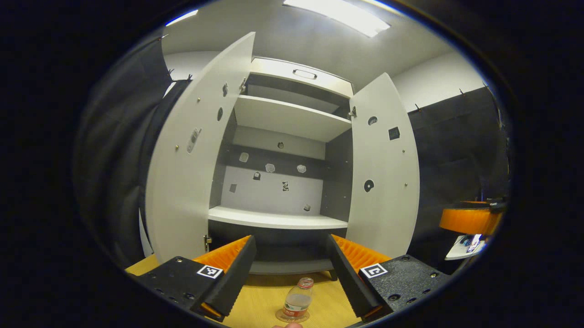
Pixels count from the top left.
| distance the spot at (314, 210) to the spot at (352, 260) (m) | 0.654 |
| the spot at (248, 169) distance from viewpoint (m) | 0.651 |
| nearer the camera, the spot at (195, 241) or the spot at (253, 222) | spot at (195, 241) |
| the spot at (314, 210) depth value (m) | 0.711 |
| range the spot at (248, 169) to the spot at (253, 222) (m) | 0.328 |
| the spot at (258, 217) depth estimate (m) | 0.460 |
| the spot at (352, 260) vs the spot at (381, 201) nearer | spot at (352, 260) |
